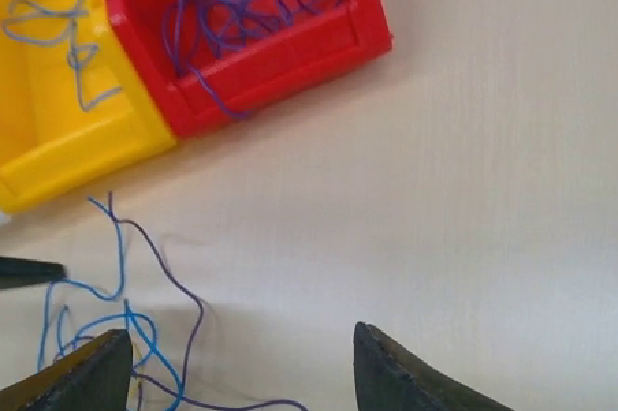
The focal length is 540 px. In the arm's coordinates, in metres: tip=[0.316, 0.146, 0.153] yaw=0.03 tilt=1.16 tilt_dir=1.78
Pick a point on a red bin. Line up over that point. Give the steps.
Red bin: at (328, 44)
Spot straight below the gripper: (348, 369)
Error right in the picture: about 0.009 m (as if seen from straight overhead; perspective puts the point's pixel left of the landing spot)
Error up in the picture: about 0.151 m
Picture right, in the arm's axes = (cos(yaw), sin(yaw)) = (cos(0.03), sin(0.03)) = (1.000, 0.030)
Picture up, in the arm's axes = (-sin(yaw), cos(yaw)) = (-0.030, 1.000)
Move = error right * picture right + error up * picture up = 0.009 * (1.000, 0.030) + 0.151 * (-0.030, 1.000) = (0.004, 0.151) m
Goal = tip + move = (0.316, 0.146) + (0.004, 0.151) = (0.320, 0.297) m
Distance to move = sqrt(0.004^2 + 0.151^2) = 0.151 m
Already lined up (within 0.02 m)? 0.151 >= 0.02, so no
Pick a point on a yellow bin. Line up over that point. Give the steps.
Yellow bin: at (3, 109)
Spot straight below the gripper: (348, 369)
Error right in the picture: about -0.199 m
Error up in the picture: about 0.163 m
Picture right, in the arm's axes = (cos(yaw), sin(yaw)) = (cos(0.03), sin(0.03)) = (1.000, 0.030)
Picture up, in the arm's axes = (-sin(yaw), cos(yaw)) = (-0.030, 1.000)
Move = error right * picture right + error up * picture up = -0.199 * (1.000, 0.030) + 0.163 * (-0.030, 1.000) = (-0.204, 0.157) m
Goal = tip + move = (0.316, 0.146) + (-0.204, 0.157) = (0.112, 0.303) m
Distance to move = sqrt((-0.204)^2 + 0.157^2) = 0.257 m
Already lined up (within 0.02 m)? 0.257 >= 0.02, so no
